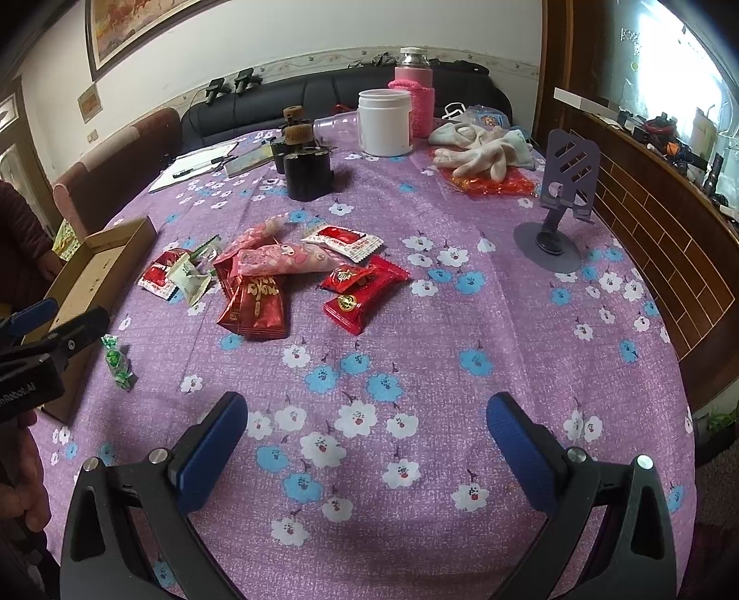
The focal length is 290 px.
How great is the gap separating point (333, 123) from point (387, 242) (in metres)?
0.281

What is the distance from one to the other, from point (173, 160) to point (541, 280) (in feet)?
6.157

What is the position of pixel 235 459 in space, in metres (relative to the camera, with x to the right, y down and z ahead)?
(-0.085, 0.095, 0.149)

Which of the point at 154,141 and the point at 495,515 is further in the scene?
the point at 154,141

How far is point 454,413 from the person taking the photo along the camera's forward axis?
0.533ft

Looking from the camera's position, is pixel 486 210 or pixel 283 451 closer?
pixel 283 451

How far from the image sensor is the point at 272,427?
0.538 feet

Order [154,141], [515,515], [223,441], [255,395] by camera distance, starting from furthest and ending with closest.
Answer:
[154,141], [255,395], [515,515], [223,441]

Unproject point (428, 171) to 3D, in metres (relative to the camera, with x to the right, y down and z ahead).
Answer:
(0.085, -0.195, 0.360)

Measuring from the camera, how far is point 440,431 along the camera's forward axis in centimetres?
15.6

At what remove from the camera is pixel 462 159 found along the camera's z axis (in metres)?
0.338

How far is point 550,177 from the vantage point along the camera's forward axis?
0.202 m

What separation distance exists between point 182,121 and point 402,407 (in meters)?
1.903

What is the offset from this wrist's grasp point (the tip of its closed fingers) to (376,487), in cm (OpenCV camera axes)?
(0.4, 6.3, 0.9)

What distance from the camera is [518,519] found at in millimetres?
113

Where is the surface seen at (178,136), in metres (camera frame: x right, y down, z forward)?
(-1.160, -1.064, 1.196)

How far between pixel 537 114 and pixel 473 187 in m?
1.417

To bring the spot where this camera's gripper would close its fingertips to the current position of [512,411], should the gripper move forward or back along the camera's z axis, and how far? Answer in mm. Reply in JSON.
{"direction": "back", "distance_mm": 43}

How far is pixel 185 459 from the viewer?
6.1 cm

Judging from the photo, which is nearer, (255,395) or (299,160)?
(255,395)

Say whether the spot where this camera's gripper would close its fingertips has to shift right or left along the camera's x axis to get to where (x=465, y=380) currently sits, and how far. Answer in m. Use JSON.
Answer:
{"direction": "right", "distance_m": 0.063}

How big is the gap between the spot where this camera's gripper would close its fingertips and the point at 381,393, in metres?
0.050

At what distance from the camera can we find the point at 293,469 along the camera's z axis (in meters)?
0.146

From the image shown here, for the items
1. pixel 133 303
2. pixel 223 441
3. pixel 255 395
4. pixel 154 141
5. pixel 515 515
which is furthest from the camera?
pixel 154 141

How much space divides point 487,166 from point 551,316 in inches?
9.55

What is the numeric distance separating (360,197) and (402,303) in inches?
6.59

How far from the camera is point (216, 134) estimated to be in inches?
46.88
